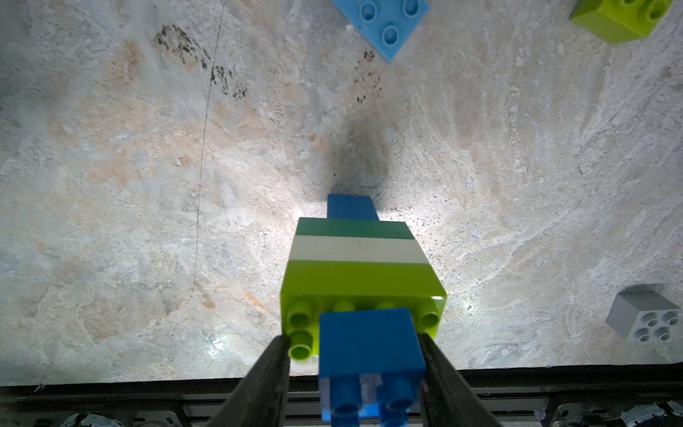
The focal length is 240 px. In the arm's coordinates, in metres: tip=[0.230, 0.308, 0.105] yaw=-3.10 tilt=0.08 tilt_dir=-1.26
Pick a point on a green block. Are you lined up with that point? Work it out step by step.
Green block: at (359, 275)
Going straight down, the gripper lands at: (352, 227)
Error right in the image ~ 0.004 m
Error up in the image ~ 0.024 m (as if seen from straight overhead; perspective puts the point's pixel below the landing spot)
Image right, in the arm's axes = (cos(yaw), sin(yaw)) = (cos(-3.10), sin(-3.10)) = (-0.999, -0.042)
Image up, in the arm's axes = (-sin(yaw), cos(yaw)) = (0.042, -0.999)
Move = error right * image right + error up * image up = 0.004 * (-0.999, -0.042) + 0.024 * (0.042, -0.999) = (-0.003, -0.024) m
Target = tip + move = (0.230, 0.308) + (-0.003, -0.024) = (0.227, 0.284) m
Length of the move = sqrt((-0.003)**2 + (-0.024)**2) = 0.024 m
Lined up (within 0.02 m)? 0.024 >= 0.02, so no
